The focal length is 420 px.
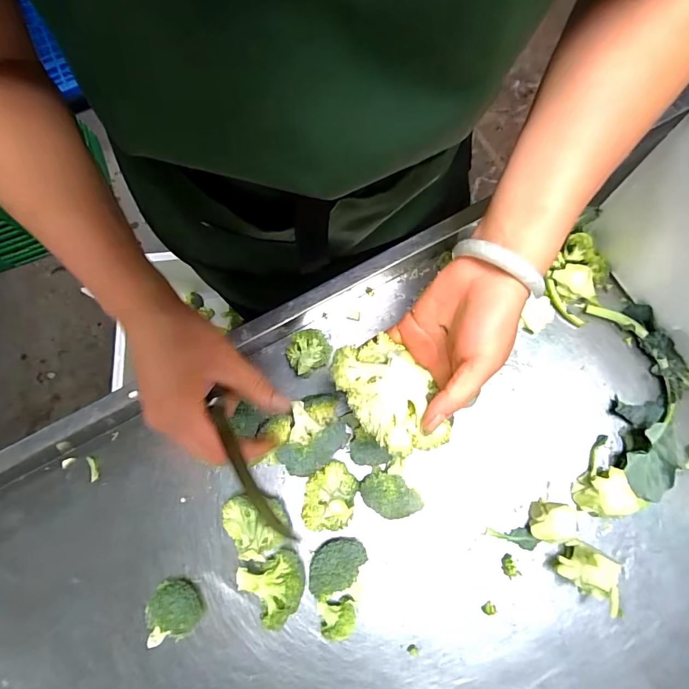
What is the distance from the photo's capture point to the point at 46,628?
407 millimetres

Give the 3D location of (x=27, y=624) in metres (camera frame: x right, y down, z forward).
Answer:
(-0.308, 0.272, 0.409)

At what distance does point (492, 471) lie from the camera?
1.474 feet

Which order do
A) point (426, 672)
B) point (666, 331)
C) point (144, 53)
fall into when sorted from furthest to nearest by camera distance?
point (666, 331)
point (426, 672)
point (144, 53)

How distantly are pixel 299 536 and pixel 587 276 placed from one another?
42.9 cm

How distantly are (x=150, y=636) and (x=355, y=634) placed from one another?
0.191 m

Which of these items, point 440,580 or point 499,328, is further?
point 440,580

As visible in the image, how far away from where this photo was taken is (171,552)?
1.396ft

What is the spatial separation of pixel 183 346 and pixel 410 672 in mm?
367

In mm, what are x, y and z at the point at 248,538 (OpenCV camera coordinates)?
(-88, 177, 384)

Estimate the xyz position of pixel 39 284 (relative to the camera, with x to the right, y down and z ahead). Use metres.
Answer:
(-0.962, -0.191, 1.326)

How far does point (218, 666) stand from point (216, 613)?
4.4 cm

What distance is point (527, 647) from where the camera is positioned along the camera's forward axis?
0.399 metres

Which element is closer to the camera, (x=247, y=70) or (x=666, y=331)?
(x=247, y=70)

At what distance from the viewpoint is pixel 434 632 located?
40.2 centimetres

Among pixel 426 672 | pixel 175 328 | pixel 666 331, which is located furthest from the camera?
pixel 666 331

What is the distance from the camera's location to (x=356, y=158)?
0.238m

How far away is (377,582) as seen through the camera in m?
0.415

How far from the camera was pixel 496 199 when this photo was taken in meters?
0.305

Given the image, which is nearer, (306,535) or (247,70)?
(247,70)

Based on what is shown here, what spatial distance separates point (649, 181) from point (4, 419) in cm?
153.9

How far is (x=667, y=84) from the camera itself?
275 mm

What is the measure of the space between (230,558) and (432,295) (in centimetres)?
33.0
